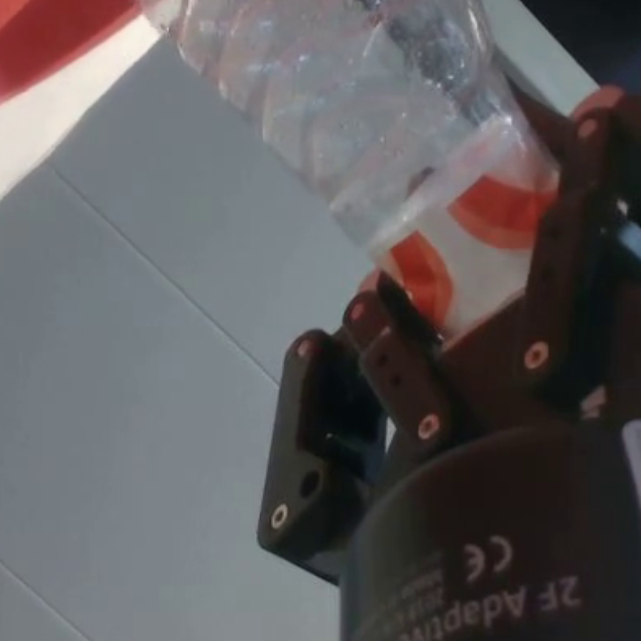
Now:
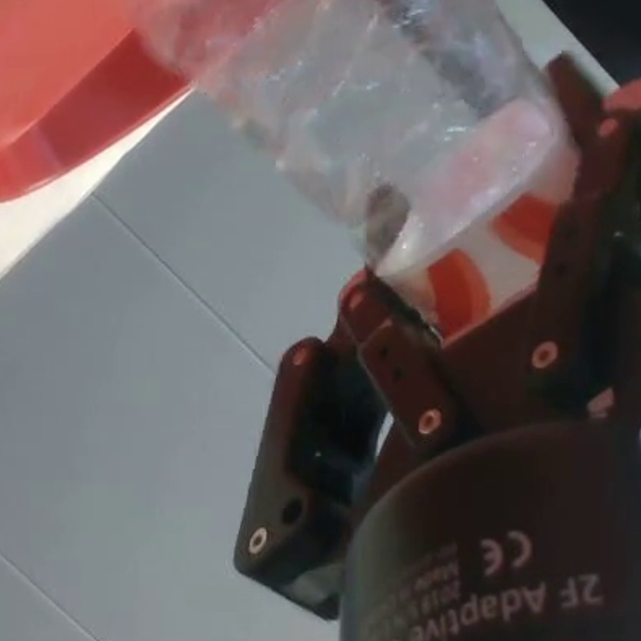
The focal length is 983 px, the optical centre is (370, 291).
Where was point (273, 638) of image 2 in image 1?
[255, 623]
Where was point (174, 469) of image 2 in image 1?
[152, 456]
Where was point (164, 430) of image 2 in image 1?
[142, 417]
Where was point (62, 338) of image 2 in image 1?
[38, 326]
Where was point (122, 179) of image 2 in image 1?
[95, 166]
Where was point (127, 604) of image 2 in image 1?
[108, 592]
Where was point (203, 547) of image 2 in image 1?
[183, 534]
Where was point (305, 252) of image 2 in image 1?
[279, 236]
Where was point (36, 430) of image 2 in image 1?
[13, 419]
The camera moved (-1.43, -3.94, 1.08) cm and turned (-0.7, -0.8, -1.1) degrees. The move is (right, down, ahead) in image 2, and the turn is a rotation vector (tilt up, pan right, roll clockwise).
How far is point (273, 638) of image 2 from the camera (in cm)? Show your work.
Match in image 1: (255, 623)
Lens distortion: small
Without the rotation = (255, 623) rotated by (0.7, 0.8, 1.1) degrees = (263, 607)
Parallax in y = 607 − 638 = -31 px
Pixels from centre = 607 − 291 = 316 px
Depth = (focal length × move down − pixels from centre × move ahead) ÷ parallax = (983 × (-3.94) − 316 × 1.08) ÷ (-31) = (-3873.02 − 341.28) ÷ (-31) = -4214.3 ÷ (-31) = 135.9 cm
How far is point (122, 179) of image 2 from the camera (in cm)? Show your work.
Match in image 1: (95, 166)
Lens distortion: small
Without the rotation = (95, 166) rotated by (0.7, 0.8, 1.1) degrees = (112, 149)
Parallax in y = 149 − 179 = -30 px
Pixels from centre = 149 − 291 = -142 px
Depth = (focal length × move down − pixels from centre × move ahead) ÷ parallax = (983 × (-3.94) − (-142) × 1.08) ÷ (-30) = (-3873.02 − (-153.36)) ÷ (-30) = -3719.66 ÷ (-30) = 124.0 cm
